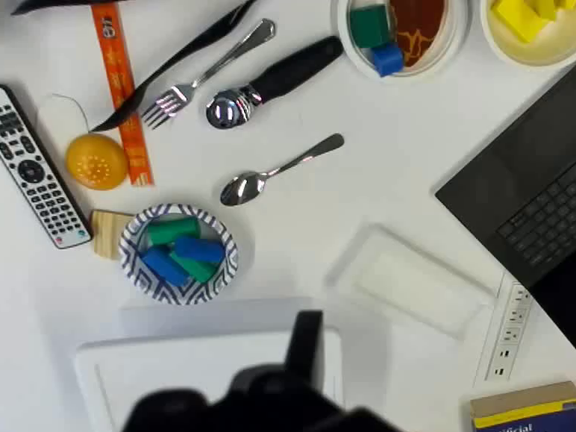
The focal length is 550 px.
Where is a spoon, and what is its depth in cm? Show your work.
Position in the image: (248, 183)
Edge pixels: (221, 199), (343, 138)
Span in the image = √((343 - 221)² + (199 - 138)²) = 136 px
Real span ≈ 18.2 cm
Distance from the camera = focal length × real span / span in the image = 550 × 18.2 / 136 = 73.6 cm
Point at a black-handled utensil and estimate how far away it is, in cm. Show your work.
Position in the image: (231, 107)
Edge pixels: (208, 120), (342, 49)
Span in the image = √((342 - 208)² + (120 - 49)²) = 152 px
Real span ≈ 18.1 cm
Distance from the camera = focal length × real span / span in the image = 550 × 18.1 / 152 = 65.5 cm
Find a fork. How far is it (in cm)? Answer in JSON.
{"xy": [174, 98], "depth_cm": 65.9}
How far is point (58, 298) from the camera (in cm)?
77.8
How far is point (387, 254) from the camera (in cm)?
78.8
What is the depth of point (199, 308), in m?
0.814
